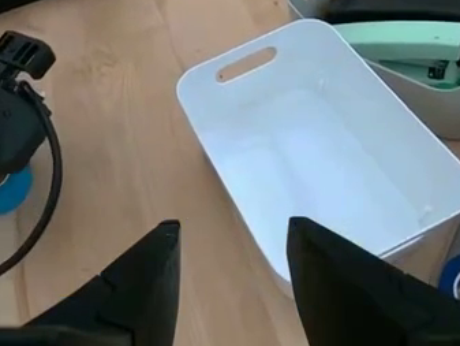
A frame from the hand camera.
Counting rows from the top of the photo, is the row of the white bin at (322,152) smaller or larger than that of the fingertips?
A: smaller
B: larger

A

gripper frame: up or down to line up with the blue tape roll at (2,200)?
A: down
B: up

A

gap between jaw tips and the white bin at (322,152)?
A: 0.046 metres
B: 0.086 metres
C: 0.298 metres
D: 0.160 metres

C

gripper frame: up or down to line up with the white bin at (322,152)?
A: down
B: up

A

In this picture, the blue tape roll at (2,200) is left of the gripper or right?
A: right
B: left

B

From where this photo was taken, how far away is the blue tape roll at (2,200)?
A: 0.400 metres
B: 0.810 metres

A

